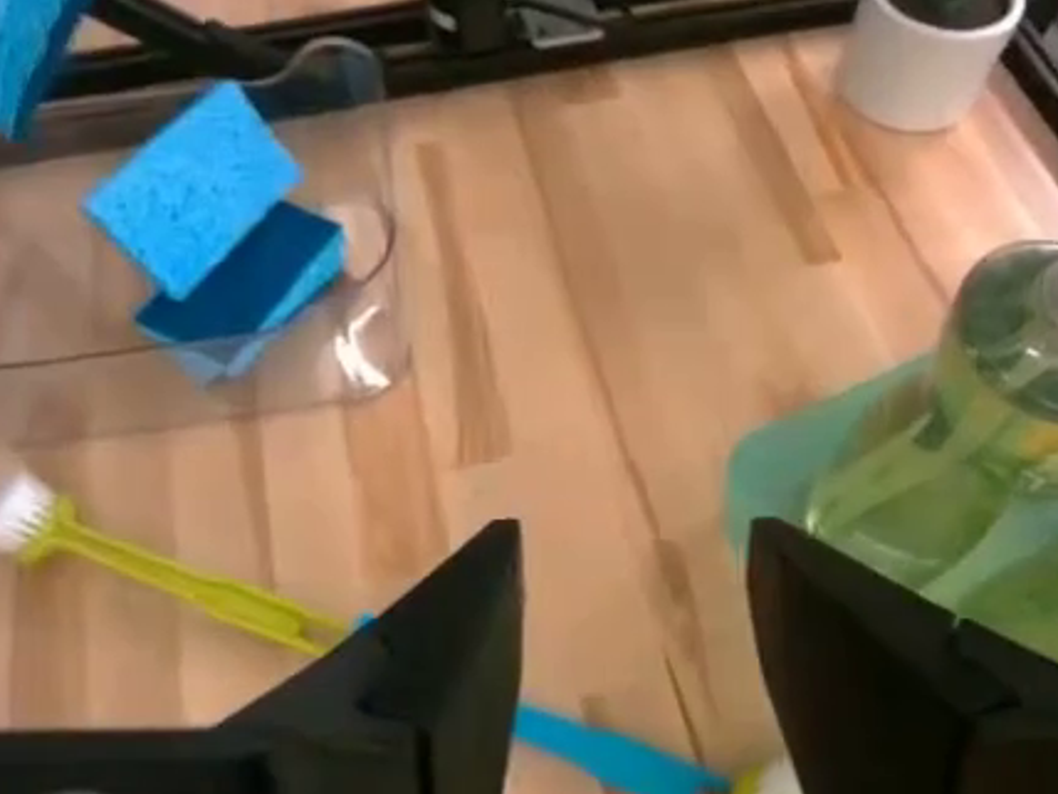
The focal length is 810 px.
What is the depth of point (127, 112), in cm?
51.0
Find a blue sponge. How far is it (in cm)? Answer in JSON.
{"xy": [211, 174], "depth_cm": 42.4}
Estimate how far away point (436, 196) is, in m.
0.50
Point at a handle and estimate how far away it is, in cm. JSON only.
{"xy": [231, 602], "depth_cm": 37.6}
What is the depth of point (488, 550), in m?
0.09
